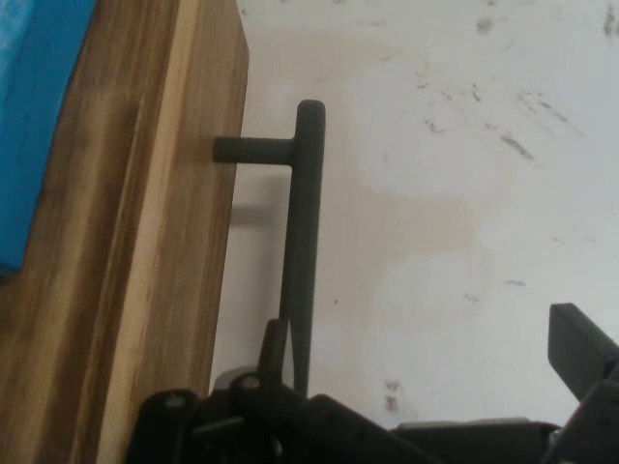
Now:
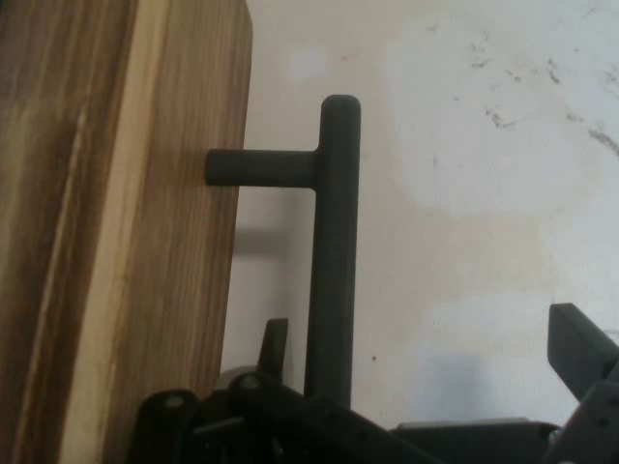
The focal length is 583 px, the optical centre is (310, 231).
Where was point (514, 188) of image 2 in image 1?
[443, 177]
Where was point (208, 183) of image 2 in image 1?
[215, 160]
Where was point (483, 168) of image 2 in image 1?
[421, 163]
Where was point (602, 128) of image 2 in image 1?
[510, 134]
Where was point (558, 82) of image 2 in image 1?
[479, 100]
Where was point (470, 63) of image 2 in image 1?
[414, 85]
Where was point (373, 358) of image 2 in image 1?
[335, 301]
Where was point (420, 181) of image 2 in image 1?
[373, 171]
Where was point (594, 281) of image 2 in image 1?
[499, 246]
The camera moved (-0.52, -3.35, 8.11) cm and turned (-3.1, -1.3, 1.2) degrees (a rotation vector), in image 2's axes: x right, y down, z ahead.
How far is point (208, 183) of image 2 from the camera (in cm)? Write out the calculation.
Same point in image 1: (215, 160)
Lens distortion: small
Corrected for the turn = (215, 160) rotated by (3.1, 1.3, -1.2) degrees = (226, 130)
Disparity in y = 130 − 183 = -53 px
Pixels from centre = 130 − 231 = -101 px
Depth = (focal length × move down − pixels from centre × move ahead) ÷ disparity = (583 × (-3.35) − (-101) × 8.11) ÷ (-53) = (-1953.05 − (-819.11)) ÷ (-53) = -1133.94 ÷ (-53) = 21.4 cm
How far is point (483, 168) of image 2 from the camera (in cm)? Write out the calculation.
Same point in image 1: (421, 163)
Lens distortion: small
Corrected for the turn = (421, 163) rotated by (3.1, 1.3, -1.2) degrees = (434, 128)
Disparity in x = 434 − 483 = -49 px
Pixels from centre = 434 − 310 = 124 px
Depth = (focal length × move right − pixels from centre × move ahead) ÷ disparity = (583 × (-0.52) − 124 × 8.11) ÷ (-49) = (-303.16 − 1005.64) ÷ (-49) = -1308.8 ÷ (-49) = 26.7 cm
